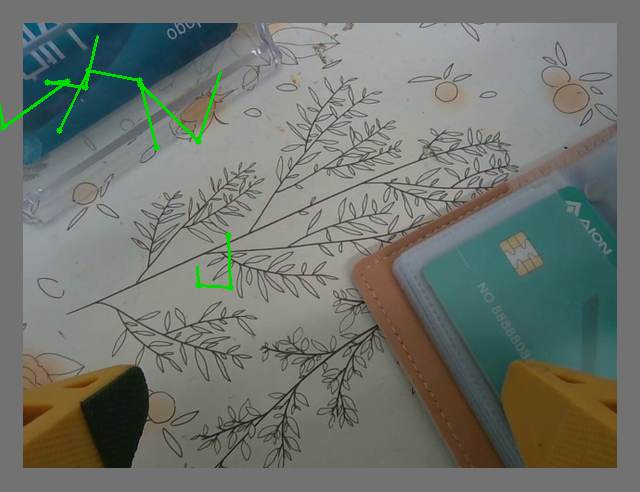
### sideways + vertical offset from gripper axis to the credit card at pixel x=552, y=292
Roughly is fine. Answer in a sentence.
6 centimeters to the right and 2 centimeters up should do it.

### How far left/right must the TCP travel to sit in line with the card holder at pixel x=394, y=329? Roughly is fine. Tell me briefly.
Estimate: 2 centimeters to the right.

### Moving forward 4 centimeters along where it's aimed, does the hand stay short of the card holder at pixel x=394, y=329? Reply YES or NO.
NO

